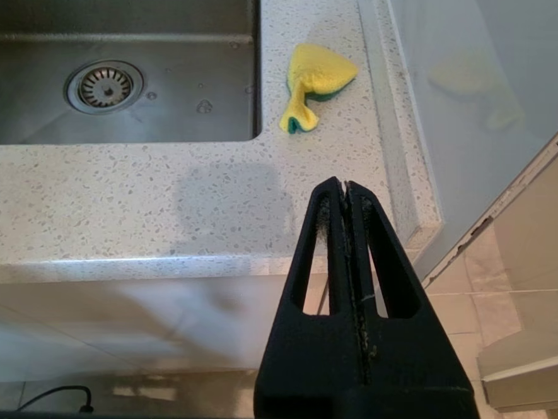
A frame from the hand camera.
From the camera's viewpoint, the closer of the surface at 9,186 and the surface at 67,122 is the surface at 9,186.
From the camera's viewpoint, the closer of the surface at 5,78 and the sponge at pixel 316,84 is the sponge at pixel 316,84.
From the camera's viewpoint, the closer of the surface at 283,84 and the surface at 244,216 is the surface at 244,216.
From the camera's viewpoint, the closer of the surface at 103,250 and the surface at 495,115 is the surface at 495,115.
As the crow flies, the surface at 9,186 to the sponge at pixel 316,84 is 0.252 metres.
